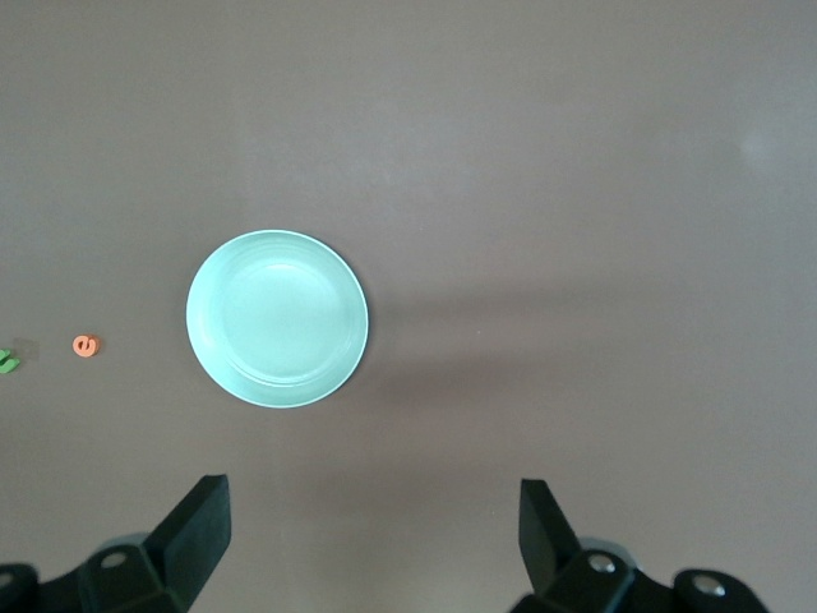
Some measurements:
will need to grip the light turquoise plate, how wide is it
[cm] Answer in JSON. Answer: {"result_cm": 19.7}
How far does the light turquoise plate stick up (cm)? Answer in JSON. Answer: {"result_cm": 2.0}
